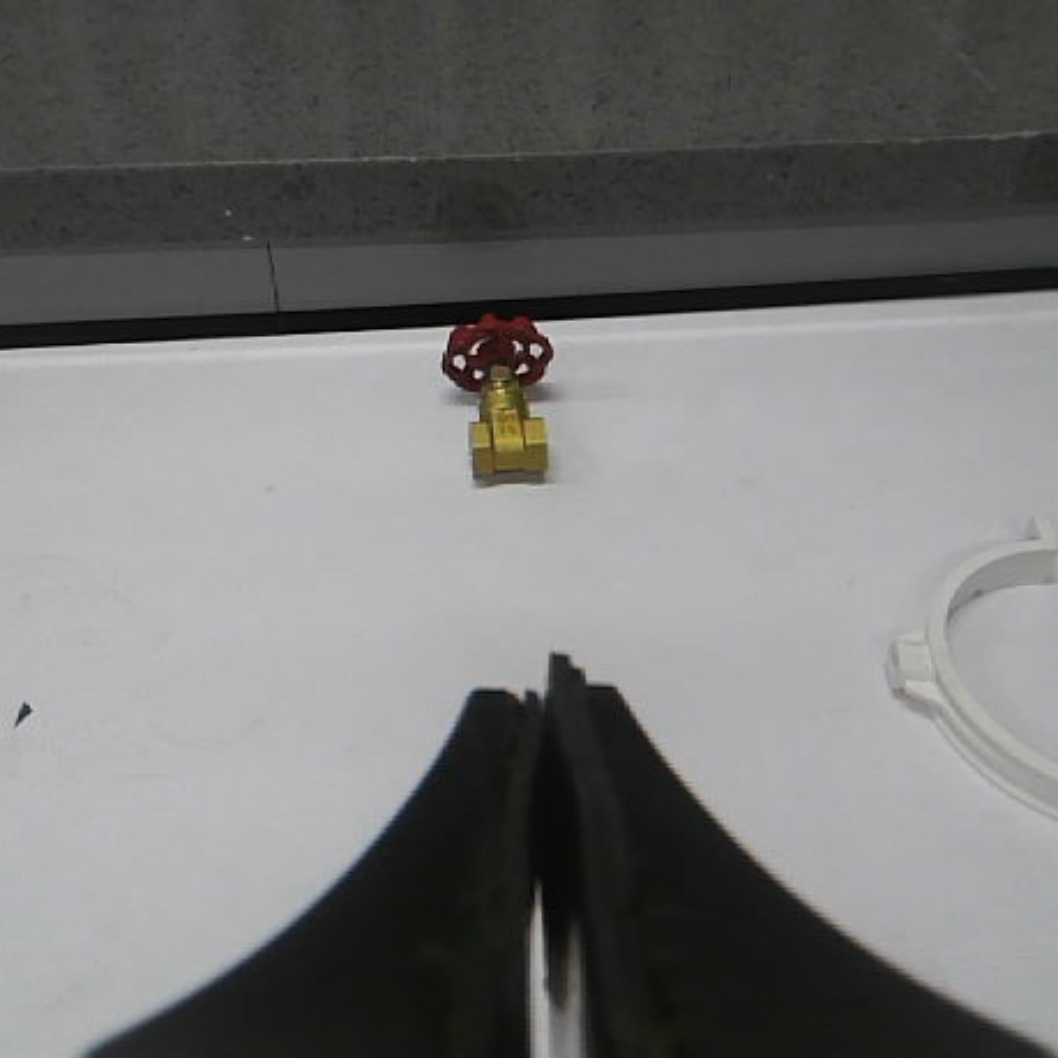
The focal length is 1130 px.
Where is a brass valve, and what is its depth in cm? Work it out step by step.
Position in the image: (494, 356)
Edges: (497, 319), (497, 473)
Size in the image = 473 - 319 = 154 px
Actual size ~ 7.3 cm
Distance from the camera = focal length * actual size / size in the image = 1130 * 7.3 / 154 = 53.6 cm
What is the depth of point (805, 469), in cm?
51.4
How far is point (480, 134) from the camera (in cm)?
54.1
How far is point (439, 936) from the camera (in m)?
0.07
